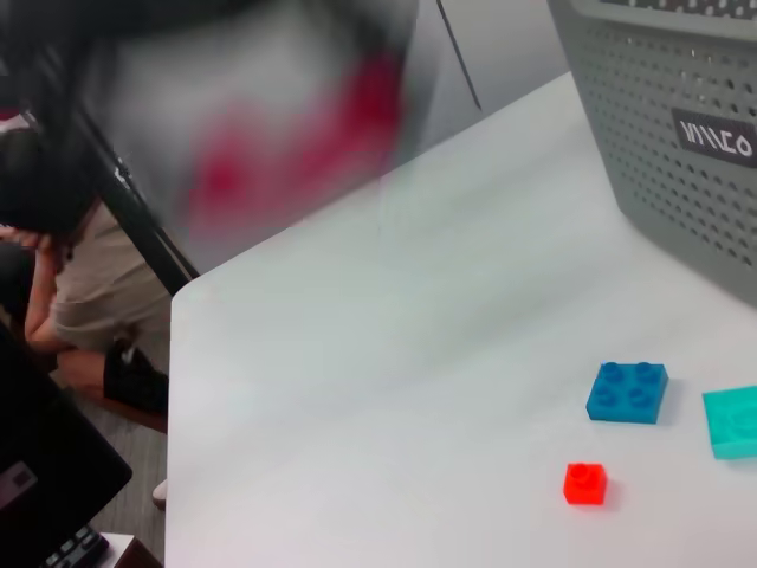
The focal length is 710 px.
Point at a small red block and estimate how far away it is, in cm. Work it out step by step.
Position in the image: (584, 483)
Endpoints: (563, 484), (607, 484)
Span in pixels = 607 - 563 = 44 px
Real span ≈ 1.9 cm
Depth = focal length · real span / span in pixels = 710 · 1.9 / 44 = 30.7 cm
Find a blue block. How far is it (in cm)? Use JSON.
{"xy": [627, 393], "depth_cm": 34.6}
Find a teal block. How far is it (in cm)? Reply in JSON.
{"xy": [733, 423], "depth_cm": 30.6}
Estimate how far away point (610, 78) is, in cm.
37.8
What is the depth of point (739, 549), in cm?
27.3
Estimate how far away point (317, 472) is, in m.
0.41
